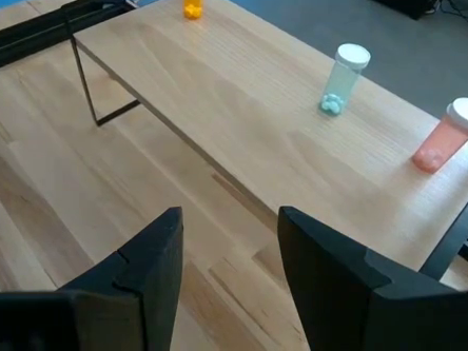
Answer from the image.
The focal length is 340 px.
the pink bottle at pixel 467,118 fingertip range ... 22.6 cm.
